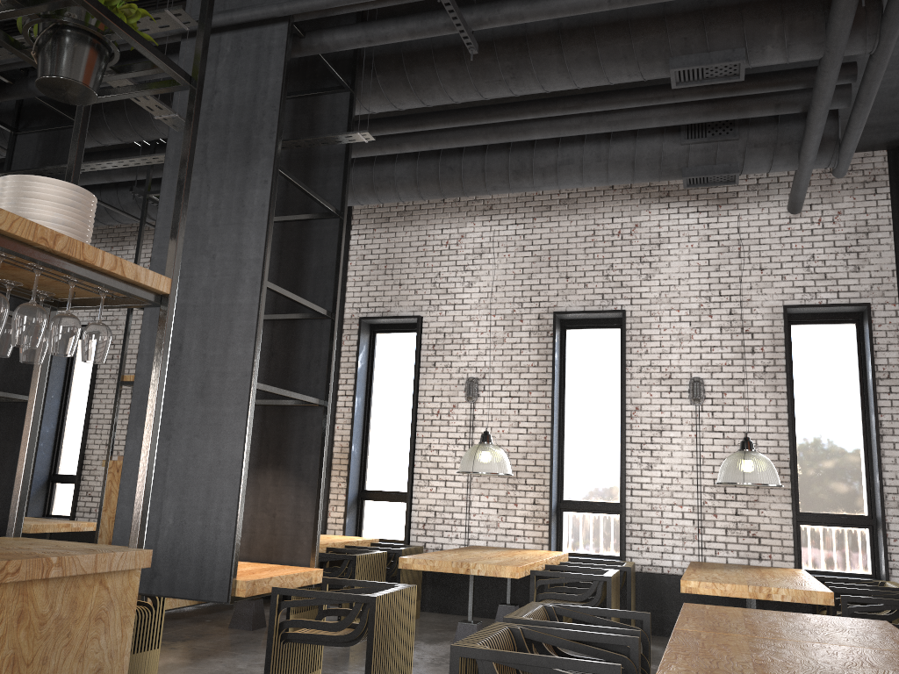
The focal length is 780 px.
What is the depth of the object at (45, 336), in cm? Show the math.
Edge pixels: (51, 293), (28, 363)
Real span ≈ 27.5 cm
Span in pixels = sqrt((51 - 28)^2 + (363 - 293)^2) = 74 px
Depth = focal length * real span / span in pixels = 780 * 27.5 / 74 = 289.9 cm
